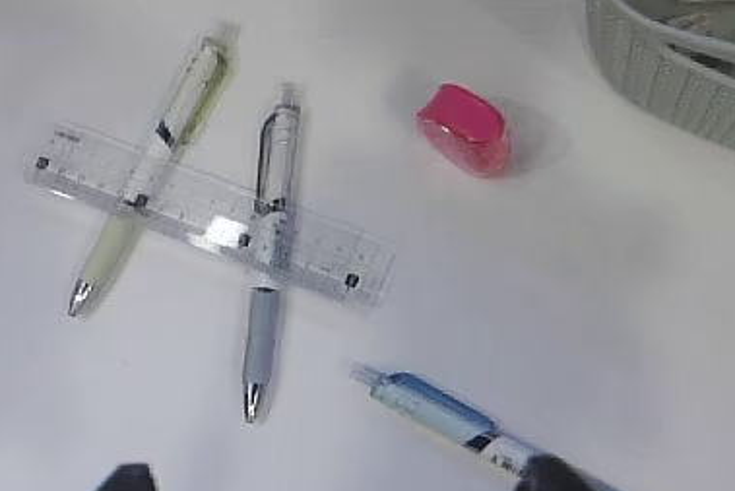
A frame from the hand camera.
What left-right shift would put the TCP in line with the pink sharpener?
right 5.7cm
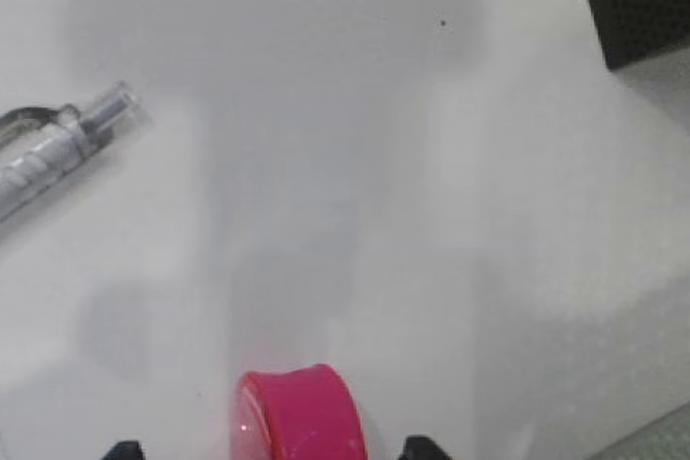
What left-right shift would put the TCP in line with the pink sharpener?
right 0.5cm
